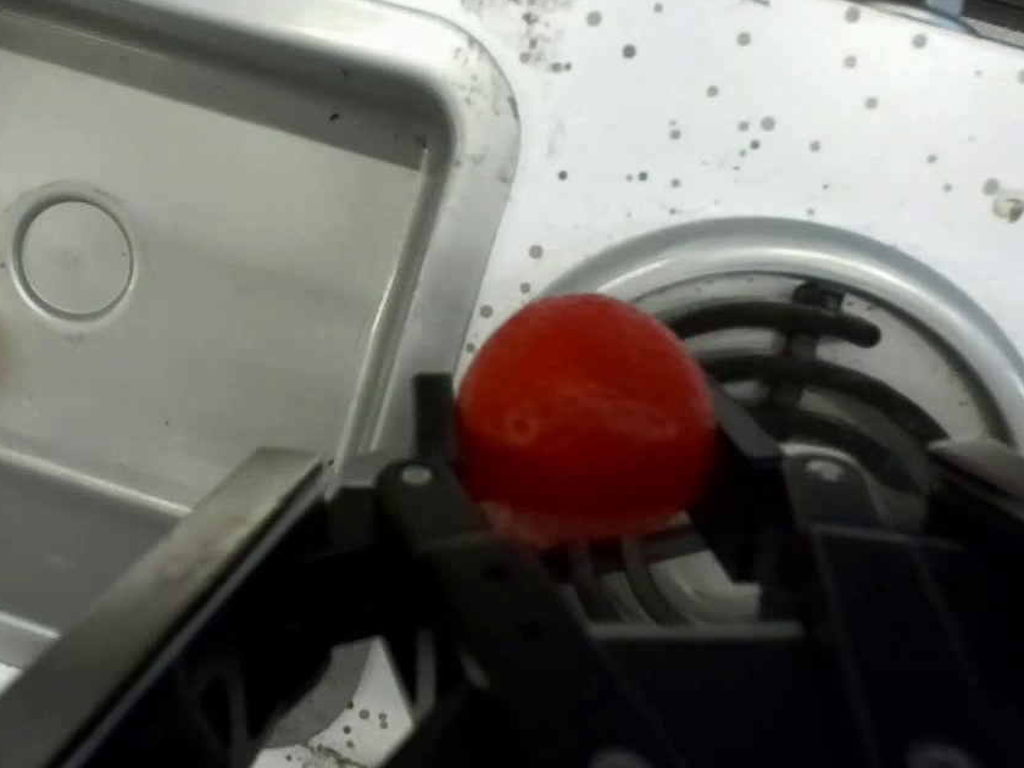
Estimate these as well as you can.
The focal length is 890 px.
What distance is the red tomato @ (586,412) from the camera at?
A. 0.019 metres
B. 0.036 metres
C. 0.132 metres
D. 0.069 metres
C.
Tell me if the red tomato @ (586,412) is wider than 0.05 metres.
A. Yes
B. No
B.
